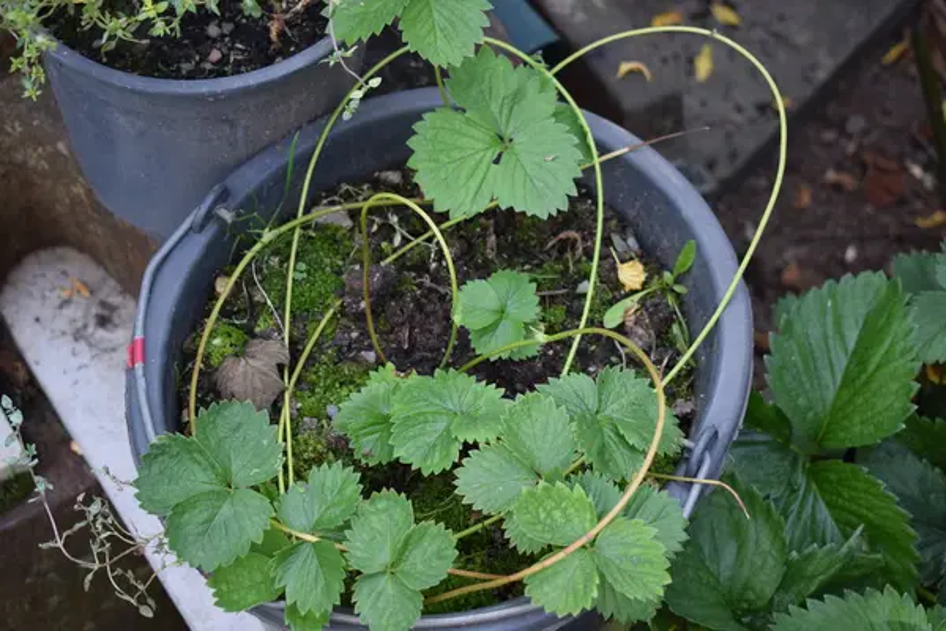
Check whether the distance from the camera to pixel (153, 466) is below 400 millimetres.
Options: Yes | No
No
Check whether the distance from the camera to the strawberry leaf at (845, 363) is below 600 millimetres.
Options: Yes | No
No
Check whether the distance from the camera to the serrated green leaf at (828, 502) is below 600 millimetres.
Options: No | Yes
No
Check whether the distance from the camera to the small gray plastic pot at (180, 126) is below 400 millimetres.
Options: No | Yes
No
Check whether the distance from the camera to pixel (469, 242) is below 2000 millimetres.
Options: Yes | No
Yes
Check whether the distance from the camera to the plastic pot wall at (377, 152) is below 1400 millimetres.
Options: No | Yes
Yes
